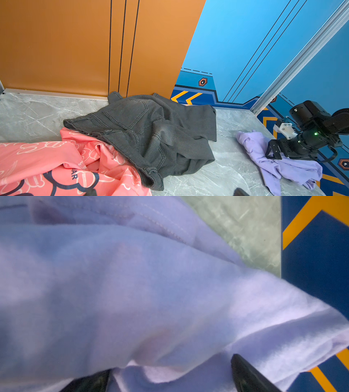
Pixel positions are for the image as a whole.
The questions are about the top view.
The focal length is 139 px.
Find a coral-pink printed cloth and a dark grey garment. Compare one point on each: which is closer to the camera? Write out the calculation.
Coral-pink printed cloth: pixel (26, 167), depth: about 20.3 cm
Dark grey garment: pixel (144, 128), depth: about 42.6 cm
Depths: 20.3 < 42.6
Answer: coral-pink printed cloth
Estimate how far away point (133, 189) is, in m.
0.216
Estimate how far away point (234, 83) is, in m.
0.712
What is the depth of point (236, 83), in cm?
71.4
